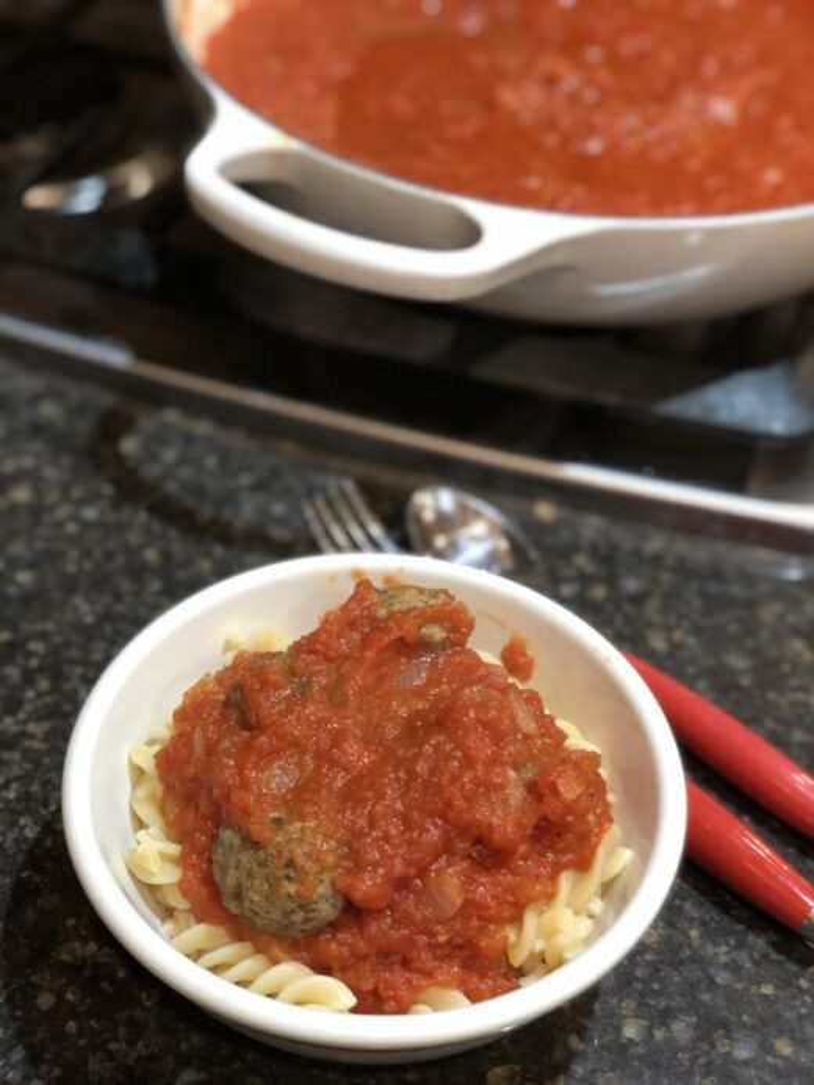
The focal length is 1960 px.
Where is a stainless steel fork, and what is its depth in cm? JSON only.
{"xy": [346, 522], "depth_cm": 62.7}
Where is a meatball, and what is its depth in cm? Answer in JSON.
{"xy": [276, 880], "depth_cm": 44.8}
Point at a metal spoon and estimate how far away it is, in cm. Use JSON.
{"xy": [465, 531], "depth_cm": 60.8}
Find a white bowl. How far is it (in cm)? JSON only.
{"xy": [293, 611], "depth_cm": 52.2}
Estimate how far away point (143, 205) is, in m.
0.693
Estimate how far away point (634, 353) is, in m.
0.647
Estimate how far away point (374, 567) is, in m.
0.513
